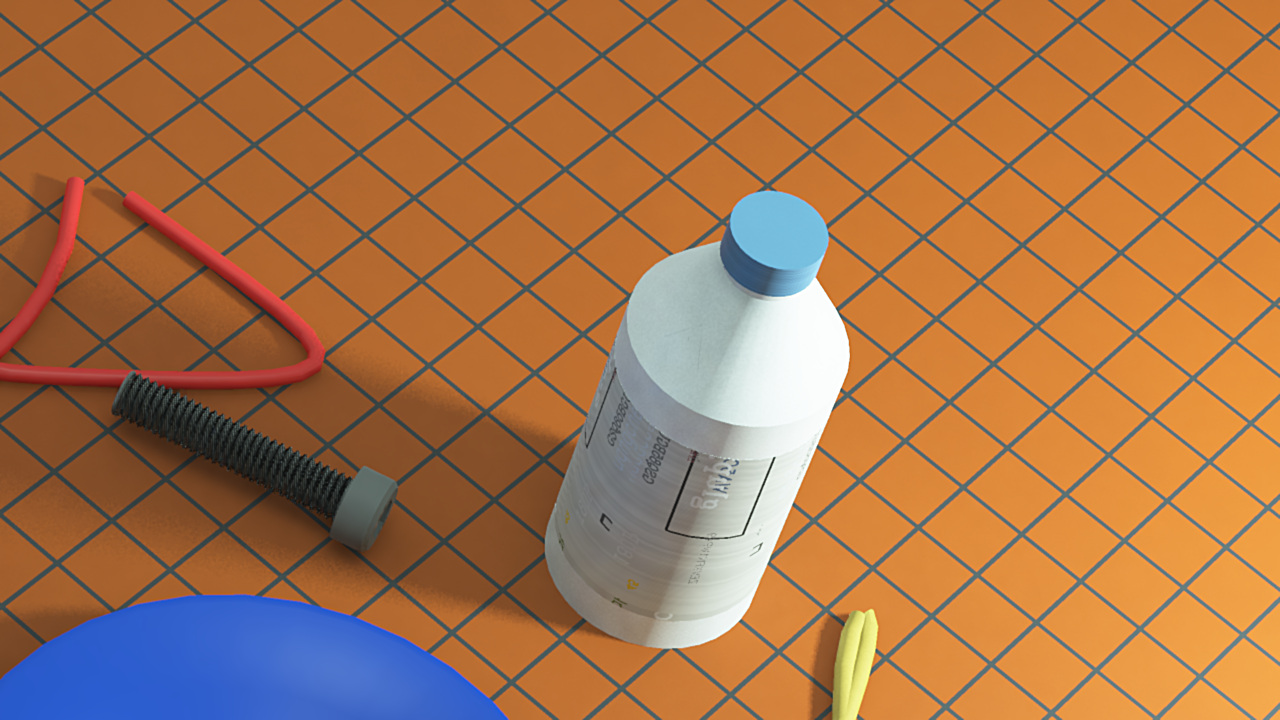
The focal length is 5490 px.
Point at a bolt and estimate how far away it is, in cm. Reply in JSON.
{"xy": [262, 460], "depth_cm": 171.4}
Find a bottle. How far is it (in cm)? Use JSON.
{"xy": [700, 431], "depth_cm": 164.3}
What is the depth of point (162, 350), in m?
1.754
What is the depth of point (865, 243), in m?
1.852
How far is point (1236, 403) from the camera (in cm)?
184.6
